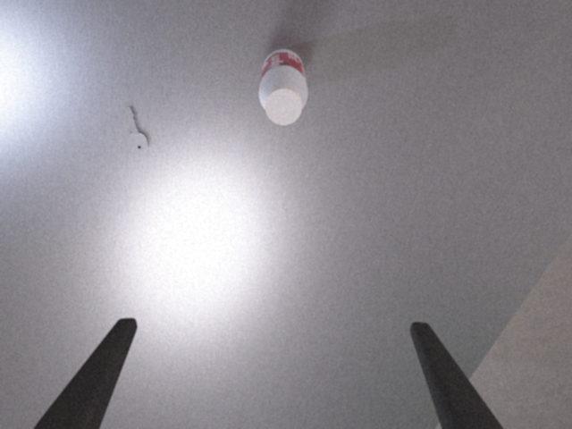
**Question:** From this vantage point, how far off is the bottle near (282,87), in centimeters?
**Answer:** 33.0 centimeters

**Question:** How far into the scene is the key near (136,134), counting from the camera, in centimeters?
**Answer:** 47.0 centimeters

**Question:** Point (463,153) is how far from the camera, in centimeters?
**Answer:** 49.0 centimeters

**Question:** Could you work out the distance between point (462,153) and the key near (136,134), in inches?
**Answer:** 15.1 inches

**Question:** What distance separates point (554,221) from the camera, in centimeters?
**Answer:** 54.3 centimeters

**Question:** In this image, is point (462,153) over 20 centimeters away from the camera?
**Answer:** yes

